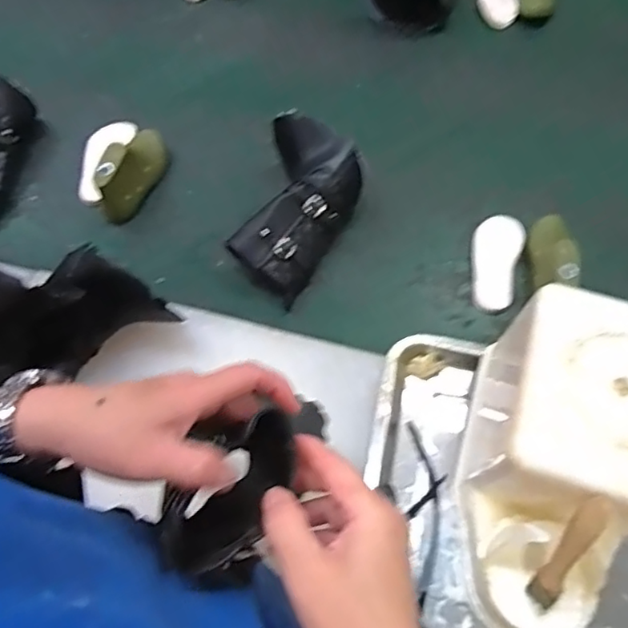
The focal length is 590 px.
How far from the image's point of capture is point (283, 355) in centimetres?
61.6

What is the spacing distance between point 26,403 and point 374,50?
0.789 m

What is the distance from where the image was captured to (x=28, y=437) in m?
0.302

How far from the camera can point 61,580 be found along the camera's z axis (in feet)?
0.735

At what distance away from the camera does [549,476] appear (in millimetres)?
404

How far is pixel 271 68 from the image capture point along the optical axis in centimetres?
89.4

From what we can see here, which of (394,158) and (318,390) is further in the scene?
(394,158)

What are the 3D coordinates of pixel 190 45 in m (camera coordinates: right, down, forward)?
(-0.192, -0.418, 0.923)

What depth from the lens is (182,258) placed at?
74.3 centimetres

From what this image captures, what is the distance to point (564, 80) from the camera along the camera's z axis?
926 millimetres

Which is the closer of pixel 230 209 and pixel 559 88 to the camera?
pixel 230 209

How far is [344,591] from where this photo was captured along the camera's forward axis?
272mm

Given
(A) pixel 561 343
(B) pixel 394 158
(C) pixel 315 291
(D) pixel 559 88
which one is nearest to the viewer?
(A) pixel 561 343

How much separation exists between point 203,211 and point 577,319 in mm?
499

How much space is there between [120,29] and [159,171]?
0.312 meters

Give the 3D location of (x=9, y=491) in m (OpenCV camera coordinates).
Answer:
(-0.132, 0.077, 0.258)

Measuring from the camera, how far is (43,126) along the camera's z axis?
817 mm

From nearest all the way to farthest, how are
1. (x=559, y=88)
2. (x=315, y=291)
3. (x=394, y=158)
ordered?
(x=315, y=291) < (x=394, y=158) < (x=559, y=88)

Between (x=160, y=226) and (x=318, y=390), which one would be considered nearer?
(x=318, y=390)

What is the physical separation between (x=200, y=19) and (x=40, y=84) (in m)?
0.276

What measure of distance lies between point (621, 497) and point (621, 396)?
6.9 centimetres

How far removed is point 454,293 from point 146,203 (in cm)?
41.0

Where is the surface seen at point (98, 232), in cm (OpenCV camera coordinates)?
(-27.1, -10.3, 74.9)
